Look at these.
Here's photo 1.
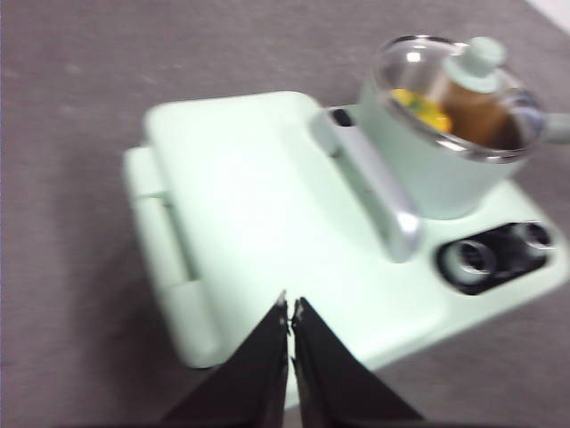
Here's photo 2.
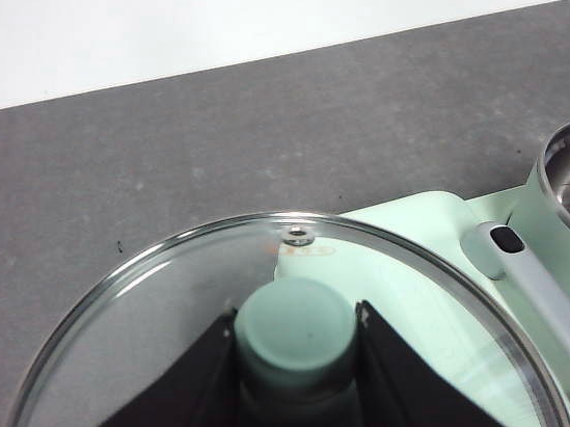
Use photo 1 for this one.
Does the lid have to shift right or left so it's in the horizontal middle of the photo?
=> Left.
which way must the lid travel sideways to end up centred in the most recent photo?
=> Right.
